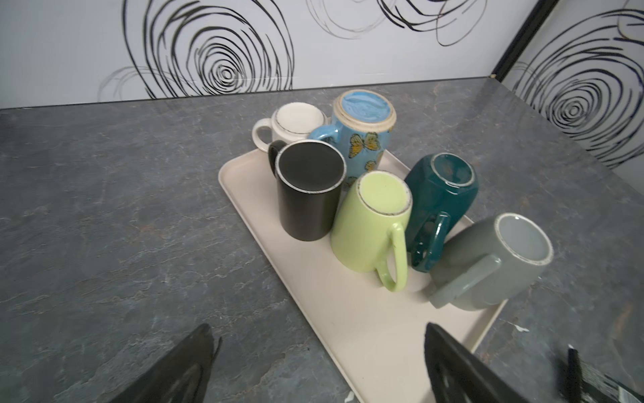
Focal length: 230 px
- if the fingers only open to 4 centimeters, is the black mug at <307, 163> too wide for them? (Y/N)
= Y
- Using the wrist camera's axes, express the position of the black mug at <307, 163> relative to the blue butterfly mug at <363, 119> as left/right, up/down and forward/back distances. Use cm.
= 6.7 left, then 5.3 down, then 2.1 back
- In this photo, which way must the teal mug at <441, 179> travel vertically to reach the beige tray at <367, 322>: up or down?
= down
- Answer right or left: where is the teal mug at <441, 179> relative to the black mug at <307, 163> in the photo?
= right
- Please state whether the light green mug at <374, 212> is down or up from the blue butterfly mug at <363, 119> in the image frame.
= down
